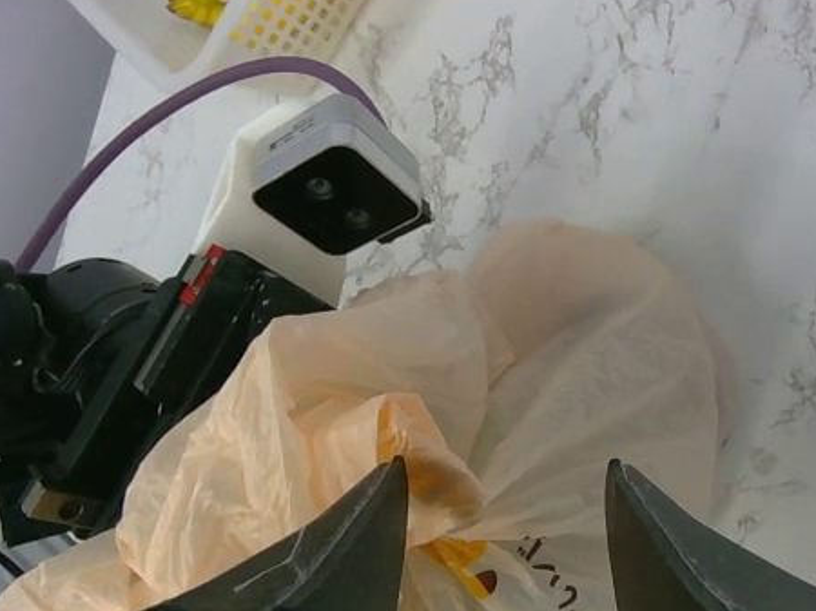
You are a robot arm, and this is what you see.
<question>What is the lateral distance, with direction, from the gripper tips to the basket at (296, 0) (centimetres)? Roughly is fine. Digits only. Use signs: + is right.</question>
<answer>-13</answer>
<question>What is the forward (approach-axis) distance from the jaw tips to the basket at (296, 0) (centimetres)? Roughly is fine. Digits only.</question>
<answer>39</answer>
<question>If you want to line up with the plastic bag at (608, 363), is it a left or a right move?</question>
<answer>right</answer>
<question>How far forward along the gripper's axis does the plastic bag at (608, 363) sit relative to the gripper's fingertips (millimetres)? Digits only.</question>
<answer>84</answer>
